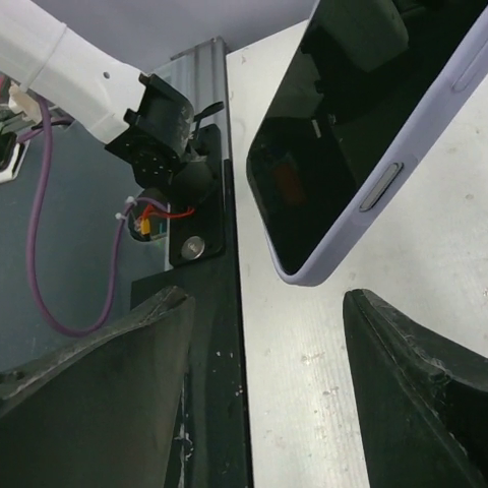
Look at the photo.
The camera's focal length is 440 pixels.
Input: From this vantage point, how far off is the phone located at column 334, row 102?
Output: 14.1 centimeters
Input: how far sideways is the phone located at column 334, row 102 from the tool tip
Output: right: 2.2 centimeters
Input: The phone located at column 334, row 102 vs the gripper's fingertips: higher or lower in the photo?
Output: higher
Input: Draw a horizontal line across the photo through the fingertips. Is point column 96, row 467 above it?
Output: no
